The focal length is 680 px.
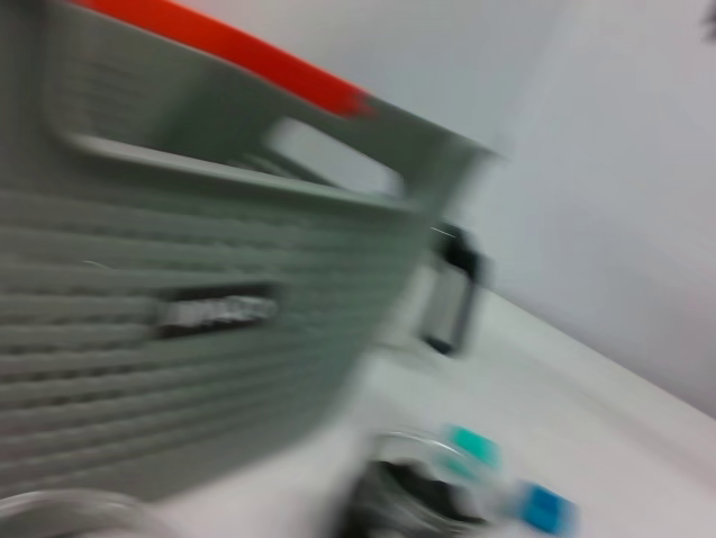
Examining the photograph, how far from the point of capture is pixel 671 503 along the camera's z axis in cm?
54.5

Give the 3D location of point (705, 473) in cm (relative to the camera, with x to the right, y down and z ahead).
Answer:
(32.3, 19.0, 64.5)

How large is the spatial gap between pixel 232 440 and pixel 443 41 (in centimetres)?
55.2

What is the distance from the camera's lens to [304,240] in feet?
0.913

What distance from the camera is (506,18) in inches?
31.66

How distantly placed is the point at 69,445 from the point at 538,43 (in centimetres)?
81.7

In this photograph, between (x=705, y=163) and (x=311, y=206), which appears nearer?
(x=311, y=206)

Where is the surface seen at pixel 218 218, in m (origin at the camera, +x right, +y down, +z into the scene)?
(-0.048, -0.017, 0.236)

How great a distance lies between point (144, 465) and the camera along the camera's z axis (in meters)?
0.273

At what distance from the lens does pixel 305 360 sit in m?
0.331

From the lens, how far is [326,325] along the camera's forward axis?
33.0cm

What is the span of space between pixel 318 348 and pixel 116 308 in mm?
128

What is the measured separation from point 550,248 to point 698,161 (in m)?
0.208

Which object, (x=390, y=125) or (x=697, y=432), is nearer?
(x=390, y=125)

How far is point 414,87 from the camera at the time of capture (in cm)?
74.2

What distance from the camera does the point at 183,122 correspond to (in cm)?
49.8

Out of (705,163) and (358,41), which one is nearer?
(358,41)

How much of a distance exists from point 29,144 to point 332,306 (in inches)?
6.73

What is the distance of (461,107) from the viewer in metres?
0.836

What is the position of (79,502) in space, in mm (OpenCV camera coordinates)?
(-105, 88, 258)

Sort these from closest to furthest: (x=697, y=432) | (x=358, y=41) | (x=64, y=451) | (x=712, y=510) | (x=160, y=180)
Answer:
(x=160, y=180)
(x=64, y=451)
(x=712, y=510)
(x=358, y=41)
(x=697, y=432)

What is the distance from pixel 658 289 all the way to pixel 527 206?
20.1 cm

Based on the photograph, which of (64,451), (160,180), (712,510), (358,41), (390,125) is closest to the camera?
(160,180)
